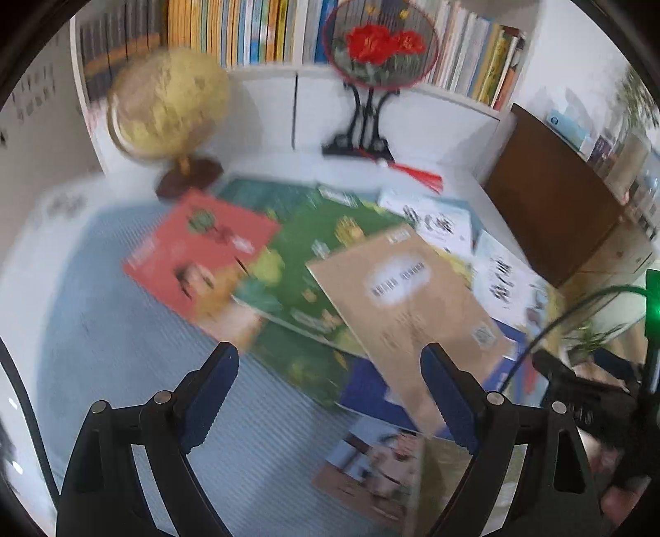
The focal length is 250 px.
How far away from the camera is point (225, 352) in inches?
3.79

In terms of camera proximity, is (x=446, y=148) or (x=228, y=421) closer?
(x=228, y=421)

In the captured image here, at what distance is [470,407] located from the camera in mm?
64

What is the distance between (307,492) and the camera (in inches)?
6.89

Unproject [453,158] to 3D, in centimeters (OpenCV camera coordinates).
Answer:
(31.1, -28.9, 52.2)

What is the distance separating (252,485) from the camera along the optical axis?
0.568ft

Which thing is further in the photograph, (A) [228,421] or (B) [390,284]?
(B) [390,284]

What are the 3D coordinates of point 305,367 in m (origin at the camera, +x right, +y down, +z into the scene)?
(-0.021, 0.091, 0.240)

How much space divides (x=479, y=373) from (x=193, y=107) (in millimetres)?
478

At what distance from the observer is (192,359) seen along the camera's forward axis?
9.18 inches

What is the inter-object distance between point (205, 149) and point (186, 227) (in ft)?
0.837

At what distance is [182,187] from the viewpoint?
1.205 ft

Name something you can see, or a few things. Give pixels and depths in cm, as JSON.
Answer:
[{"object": "light blue mat", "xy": [123, 351], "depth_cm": 22.1}, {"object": "tan book", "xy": [408, 305], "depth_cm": 28.5}, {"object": "green book", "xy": [313, 256], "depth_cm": 30.2}, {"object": "black stand", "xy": [369, 131], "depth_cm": 45.0}, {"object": "red book", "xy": [202, 256], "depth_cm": 28.8}, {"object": "globe", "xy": [164, 103], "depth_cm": 20.8}]

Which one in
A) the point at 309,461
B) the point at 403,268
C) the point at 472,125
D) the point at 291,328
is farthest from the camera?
the point at 472,125

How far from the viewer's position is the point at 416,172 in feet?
1.560

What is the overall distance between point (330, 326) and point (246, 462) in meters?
0.166

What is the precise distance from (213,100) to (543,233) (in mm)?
651

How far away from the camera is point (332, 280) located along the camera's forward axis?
0.289m
